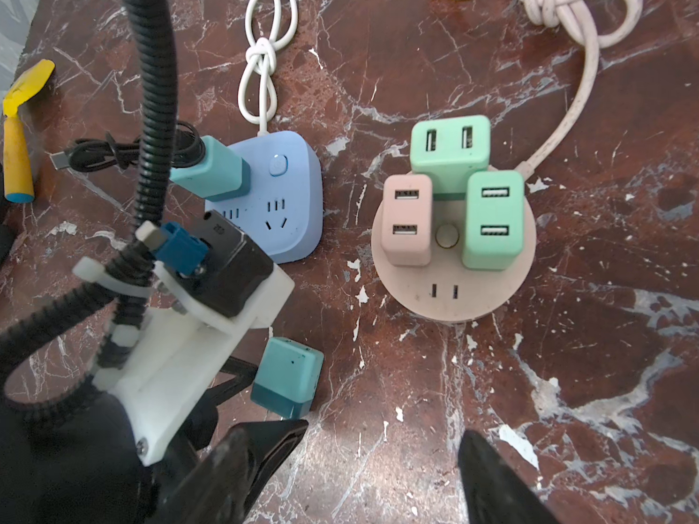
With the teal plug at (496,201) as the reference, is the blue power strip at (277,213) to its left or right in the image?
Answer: Left
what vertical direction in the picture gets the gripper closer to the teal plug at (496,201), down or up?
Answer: Up
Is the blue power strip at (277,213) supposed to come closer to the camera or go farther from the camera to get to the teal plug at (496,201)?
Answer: Closer
